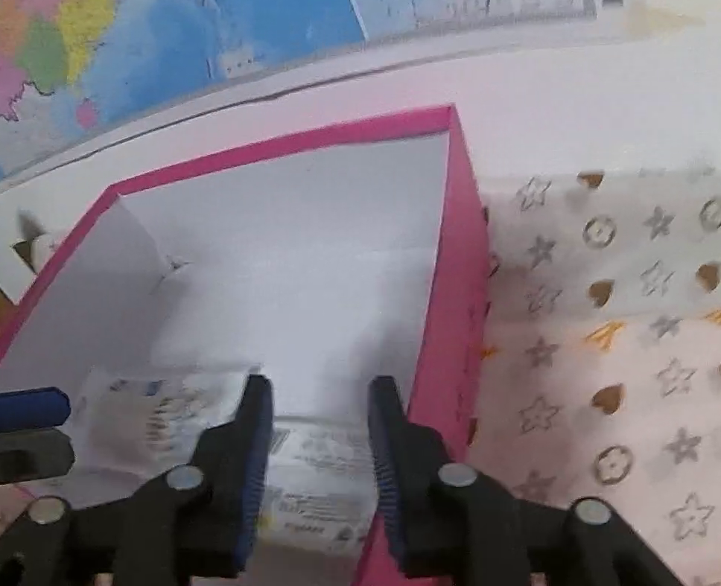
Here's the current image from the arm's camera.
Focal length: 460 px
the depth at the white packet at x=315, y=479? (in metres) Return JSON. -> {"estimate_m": 0.224}
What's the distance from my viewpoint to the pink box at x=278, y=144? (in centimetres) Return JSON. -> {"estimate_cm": 27.0}
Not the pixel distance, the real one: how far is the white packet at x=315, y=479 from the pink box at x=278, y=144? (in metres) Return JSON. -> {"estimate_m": 0.196}
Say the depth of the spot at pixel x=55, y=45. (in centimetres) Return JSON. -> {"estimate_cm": 28.7}
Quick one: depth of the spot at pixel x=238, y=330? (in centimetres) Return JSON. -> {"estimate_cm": 32.2}
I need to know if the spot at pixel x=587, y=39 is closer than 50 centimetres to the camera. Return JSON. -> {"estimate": true}
